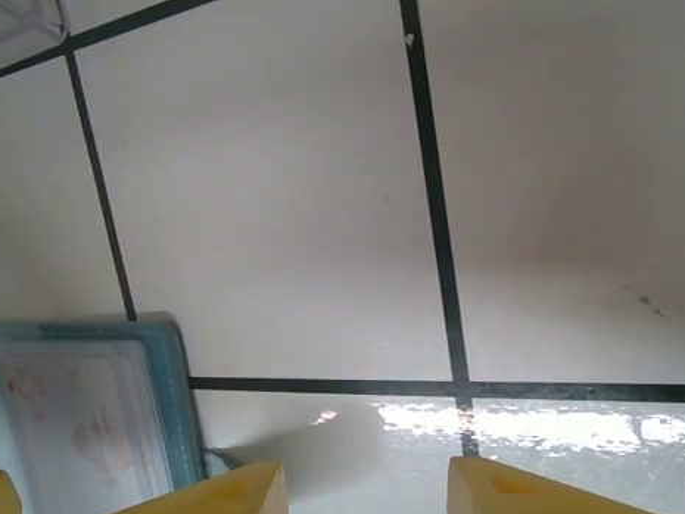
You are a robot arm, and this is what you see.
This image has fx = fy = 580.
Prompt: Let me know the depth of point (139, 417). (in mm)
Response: The depth of point (139, 417) is 174 mm.

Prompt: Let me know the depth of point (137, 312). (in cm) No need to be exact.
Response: Along the camera's viewing axis, point (137, 312) is 17 cm out.

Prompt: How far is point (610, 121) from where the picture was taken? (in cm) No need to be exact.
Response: The z-distance from the camera to point (610, 121) is 11 cm.

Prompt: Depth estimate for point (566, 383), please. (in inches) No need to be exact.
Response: Measured from the camera, point (566, 383) is 5 in away.

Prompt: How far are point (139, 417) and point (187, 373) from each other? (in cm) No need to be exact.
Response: From point (139, 417) to point (187, 373) it is 2 cm.

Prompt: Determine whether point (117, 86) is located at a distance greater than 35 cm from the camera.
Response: No.

